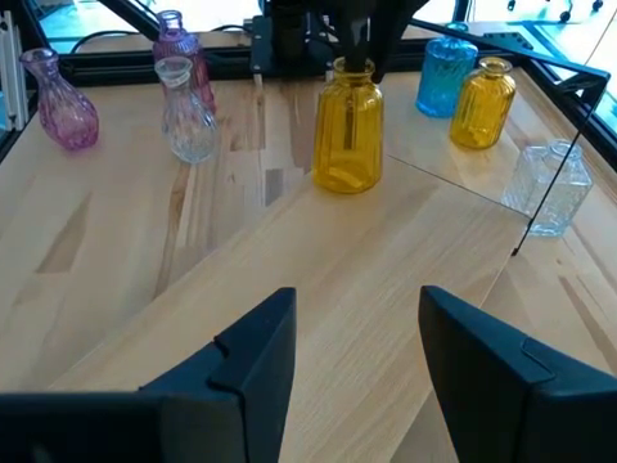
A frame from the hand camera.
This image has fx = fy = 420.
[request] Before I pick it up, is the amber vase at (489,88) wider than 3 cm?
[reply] Yes.
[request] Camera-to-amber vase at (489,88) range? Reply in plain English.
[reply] About 46.6 cm.
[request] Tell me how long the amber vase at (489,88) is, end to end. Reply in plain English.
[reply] About 10.3 cm, I think.
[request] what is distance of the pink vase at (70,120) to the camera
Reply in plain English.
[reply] About 48.5 cm.
